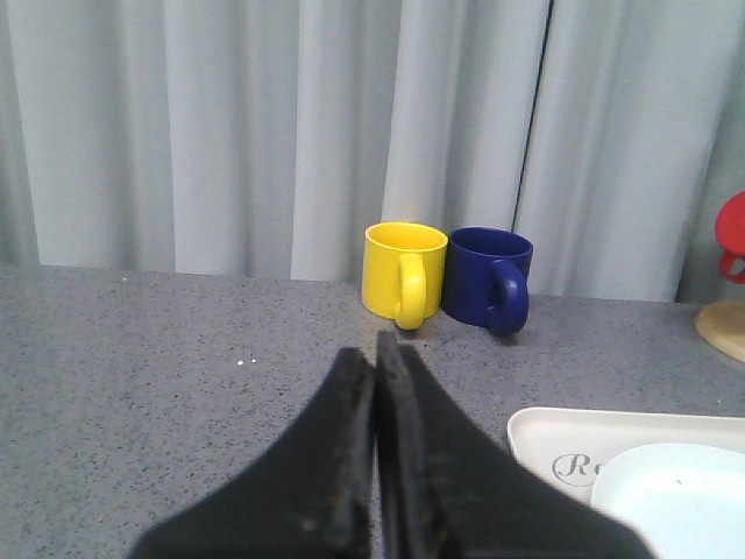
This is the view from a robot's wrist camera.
Tell me the distance from the camera to the dark blue mug at [487, 262]. Roughly is fine.

Around 0.57 meters

Let's figure out how wide the yellow mug at [404, 253] is. Roughly is fine.

Around 0.08 meters

